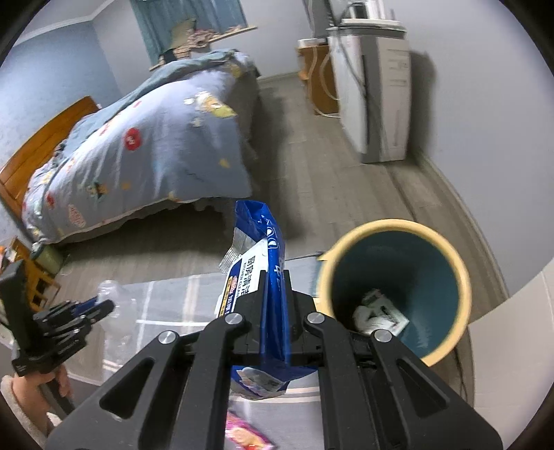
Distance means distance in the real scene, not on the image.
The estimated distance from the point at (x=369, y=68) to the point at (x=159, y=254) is 1097 millimetres.
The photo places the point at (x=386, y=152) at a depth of 808 millimetres.
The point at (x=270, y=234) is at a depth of 145 millimetres.
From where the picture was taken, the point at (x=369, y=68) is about 539 millimetres away.
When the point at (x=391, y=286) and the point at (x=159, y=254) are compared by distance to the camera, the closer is the point at (x=391, y=286).
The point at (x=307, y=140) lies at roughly 1096 millimetres from the camera.
